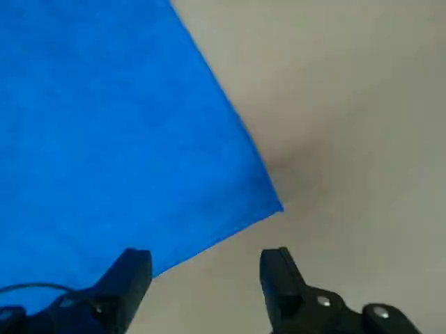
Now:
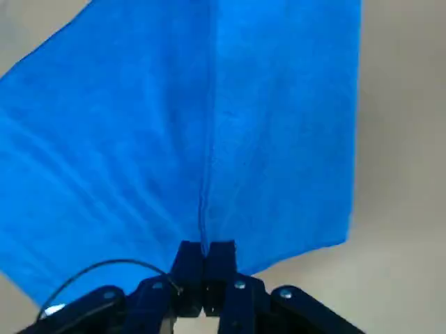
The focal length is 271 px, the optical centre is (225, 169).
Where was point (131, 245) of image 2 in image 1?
out of view
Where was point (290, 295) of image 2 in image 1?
on the gripper
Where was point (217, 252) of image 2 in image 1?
on the gripper
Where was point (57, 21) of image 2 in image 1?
out of view
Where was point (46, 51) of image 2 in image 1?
out of view
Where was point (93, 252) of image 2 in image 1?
out of view
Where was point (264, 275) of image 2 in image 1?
out of view
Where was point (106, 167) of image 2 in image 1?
out of view
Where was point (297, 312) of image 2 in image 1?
on the gripper
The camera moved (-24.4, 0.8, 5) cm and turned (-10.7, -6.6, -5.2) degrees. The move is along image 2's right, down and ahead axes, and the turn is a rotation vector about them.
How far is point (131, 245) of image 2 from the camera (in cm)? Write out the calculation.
Match in image 1: out of view, so can't triangulate
Estimated depth ~ 36.4 cm
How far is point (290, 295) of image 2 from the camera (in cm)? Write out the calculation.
Match in image 1: it moves with the camera, so can't triangulate
Estimated depth ~ 9.8 cm
